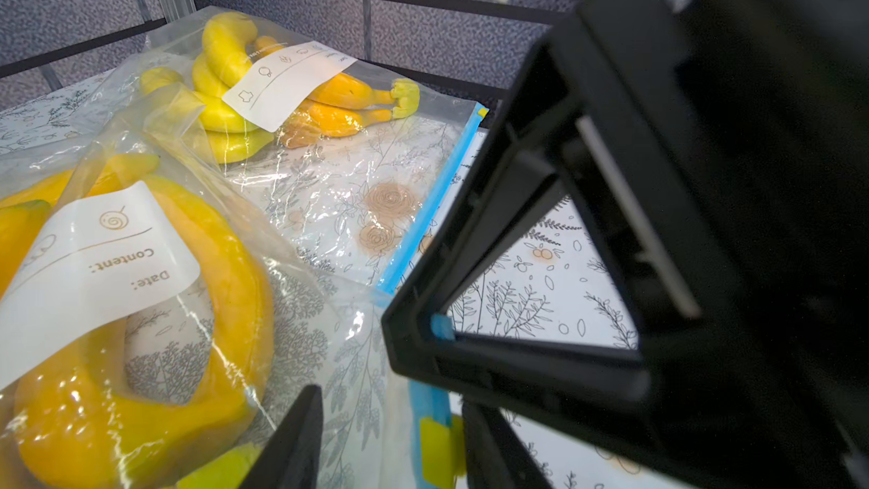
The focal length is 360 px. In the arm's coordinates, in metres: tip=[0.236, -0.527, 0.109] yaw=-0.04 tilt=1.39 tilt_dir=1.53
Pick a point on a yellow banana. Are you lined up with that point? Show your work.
Yellow banana: at (105, 445)
Spot straight below the gripper: (387, 399)
Error right in the picture ≈ -0.098 m
Error up in the picture ≈ 0.004 m
Picture right, in the arm's axes = (cos(yaw), sin(yaw)) = (cos(-0.04), sin(-0.04)) = (0.999, -0.040)
Picture up, in the arm's axes = (-sin(yaw), cos(yaw)) = (0.040, 0.999)
Move = error right × picture right + error up × picture up = -0.098 × (0.999, -0.040) + 0.004 × (0.040, 0.999) = (-0.098, 0.008) m
Target = tip + move = (0.236, -0.527) + (-0.098, 0.008) = (0.138, -0.519) m
Distance to move = √((-0.098)² + 0.008²) = 0.098 m
Lined up (within 0.02 m)? 0.098 ≥ 0.02, so no
